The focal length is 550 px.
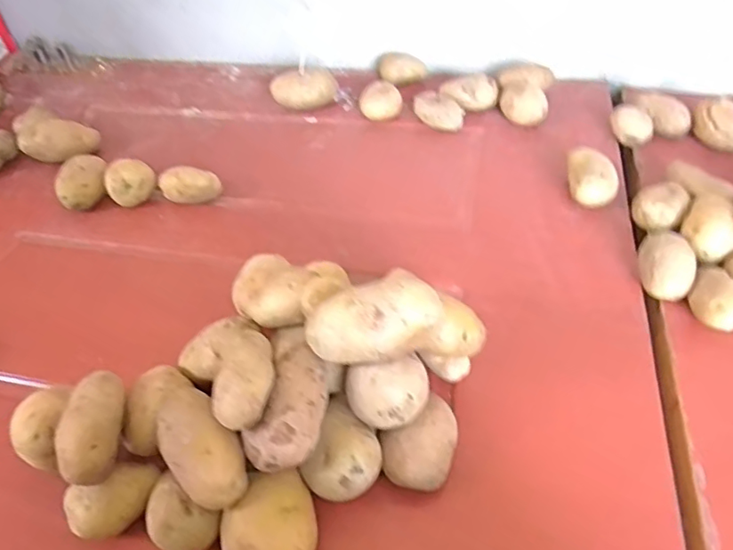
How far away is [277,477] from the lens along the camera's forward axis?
0.39 m

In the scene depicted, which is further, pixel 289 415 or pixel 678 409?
pixel 678 409

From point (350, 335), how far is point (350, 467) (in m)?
0.09

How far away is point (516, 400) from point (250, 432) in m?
0.24

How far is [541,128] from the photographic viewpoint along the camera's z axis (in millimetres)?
729

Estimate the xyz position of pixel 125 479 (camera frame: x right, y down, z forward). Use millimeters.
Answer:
(-179, 152, 400)

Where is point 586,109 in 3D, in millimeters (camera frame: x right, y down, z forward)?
(287, -216, 731)

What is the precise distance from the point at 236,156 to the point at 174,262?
0.618ft

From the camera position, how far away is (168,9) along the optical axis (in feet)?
2.95

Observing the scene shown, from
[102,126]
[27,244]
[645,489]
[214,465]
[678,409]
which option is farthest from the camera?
[102,126]

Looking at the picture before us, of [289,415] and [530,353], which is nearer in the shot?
[289,415]

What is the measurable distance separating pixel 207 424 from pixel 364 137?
0.49 m

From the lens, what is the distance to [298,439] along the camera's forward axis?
1.195ft

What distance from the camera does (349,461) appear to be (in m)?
0.38

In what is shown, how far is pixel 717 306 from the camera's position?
0.51 metres

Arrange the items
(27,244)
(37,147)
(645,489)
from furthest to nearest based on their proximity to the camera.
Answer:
(37,147) → (27,244) → (645,489)

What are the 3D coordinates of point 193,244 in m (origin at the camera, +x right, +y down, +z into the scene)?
(-0.198, -0.035, 0.616)

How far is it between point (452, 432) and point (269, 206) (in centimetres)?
35.7

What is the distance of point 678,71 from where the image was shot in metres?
0.82

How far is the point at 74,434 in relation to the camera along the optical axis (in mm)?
371

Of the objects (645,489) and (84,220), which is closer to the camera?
(645,489)

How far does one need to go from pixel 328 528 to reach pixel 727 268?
0.45 m

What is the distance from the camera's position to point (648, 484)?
0.42 meters
